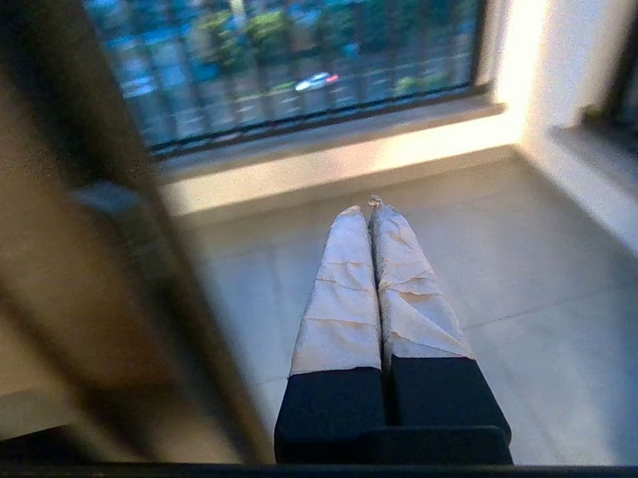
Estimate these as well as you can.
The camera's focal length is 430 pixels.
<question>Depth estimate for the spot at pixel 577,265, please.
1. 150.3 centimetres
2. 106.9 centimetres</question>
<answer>1. 150.3 centimetres</answer>
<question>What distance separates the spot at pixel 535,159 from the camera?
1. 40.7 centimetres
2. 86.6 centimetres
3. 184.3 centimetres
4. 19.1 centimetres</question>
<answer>3. 184.3 centimetres</answer>
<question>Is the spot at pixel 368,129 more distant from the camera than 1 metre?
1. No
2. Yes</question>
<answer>2. Yes</answer>
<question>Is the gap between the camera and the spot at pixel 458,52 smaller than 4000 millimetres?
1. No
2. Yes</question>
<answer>2. Yes</answer>
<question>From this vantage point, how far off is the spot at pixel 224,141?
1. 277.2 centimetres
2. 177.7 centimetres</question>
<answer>2. 177.7 centimetres</answer>
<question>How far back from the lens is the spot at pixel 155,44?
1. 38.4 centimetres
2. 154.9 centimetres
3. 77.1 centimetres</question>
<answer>2. 154.9 centimetres</answer>
